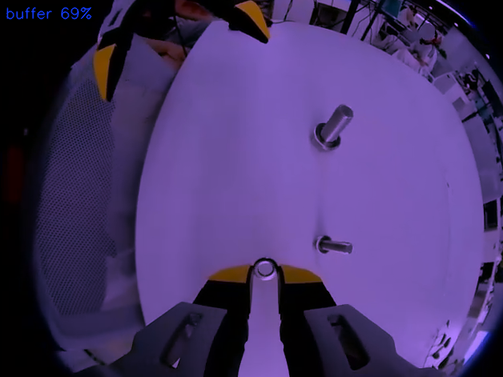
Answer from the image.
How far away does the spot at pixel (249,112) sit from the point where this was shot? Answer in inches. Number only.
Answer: 8.1
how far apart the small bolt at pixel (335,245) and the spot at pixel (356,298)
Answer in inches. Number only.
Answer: 4.1
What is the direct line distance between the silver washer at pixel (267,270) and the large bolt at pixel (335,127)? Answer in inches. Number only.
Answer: 5.9
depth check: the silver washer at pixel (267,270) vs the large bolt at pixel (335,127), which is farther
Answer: large bolt
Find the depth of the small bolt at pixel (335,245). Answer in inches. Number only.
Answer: 5.0
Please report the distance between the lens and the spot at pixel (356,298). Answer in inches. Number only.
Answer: 5.8
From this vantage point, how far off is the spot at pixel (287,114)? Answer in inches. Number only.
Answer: 8.1
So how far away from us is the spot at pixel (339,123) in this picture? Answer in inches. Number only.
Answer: 5.6
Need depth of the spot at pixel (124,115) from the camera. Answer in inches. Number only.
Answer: 6.6
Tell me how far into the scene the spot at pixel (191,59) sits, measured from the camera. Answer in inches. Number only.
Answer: 9.7
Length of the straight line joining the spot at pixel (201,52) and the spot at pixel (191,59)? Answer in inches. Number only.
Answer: 1.1
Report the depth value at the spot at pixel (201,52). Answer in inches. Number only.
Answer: 9.9
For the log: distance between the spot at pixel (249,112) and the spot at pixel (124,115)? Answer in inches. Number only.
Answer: 6.9
